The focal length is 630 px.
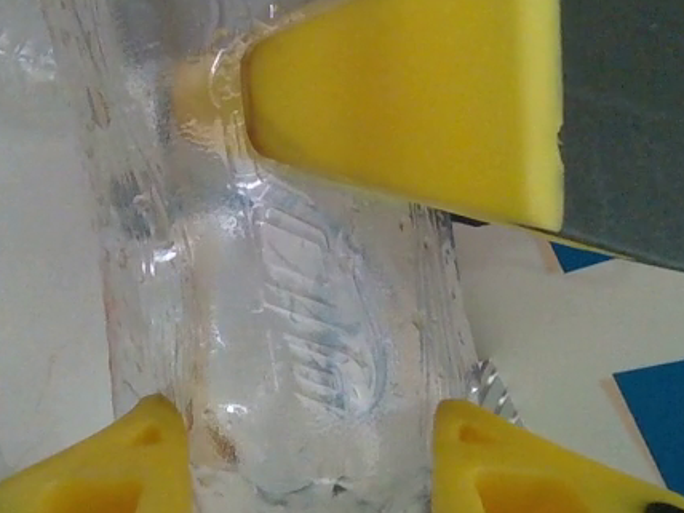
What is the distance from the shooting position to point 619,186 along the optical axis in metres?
0.075

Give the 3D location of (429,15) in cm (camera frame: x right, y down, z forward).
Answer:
(1.0, -2.7, 6.9)

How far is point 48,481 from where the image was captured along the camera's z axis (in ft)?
0.228

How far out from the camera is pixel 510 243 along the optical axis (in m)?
0.708

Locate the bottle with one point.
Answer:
(270, 242)

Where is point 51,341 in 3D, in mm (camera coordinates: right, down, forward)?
(-163, 48, 347)

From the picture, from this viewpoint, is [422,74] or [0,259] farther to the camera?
[0,259]

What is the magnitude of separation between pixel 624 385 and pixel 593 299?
104 millimetres

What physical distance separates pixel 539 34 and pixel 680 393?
72.3cm

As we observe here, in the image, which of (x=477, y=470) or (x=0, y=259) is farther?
(x=0, y=259)

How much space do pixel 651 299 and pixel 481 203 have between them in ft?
2.184

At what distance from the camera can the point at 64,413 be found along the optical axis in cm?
34.2

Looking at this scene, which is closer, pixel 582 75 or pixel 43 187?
pixel 582 75

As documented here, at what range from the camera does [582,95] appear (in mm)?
70

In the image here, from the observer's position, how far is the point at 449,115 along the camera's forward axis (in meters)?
0.070

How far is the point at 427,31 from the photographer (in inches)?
2.72

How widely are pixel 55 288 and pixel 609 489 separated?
34.7 centimetres

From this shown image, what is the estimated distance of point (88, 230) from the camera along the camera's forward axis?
1.265ft
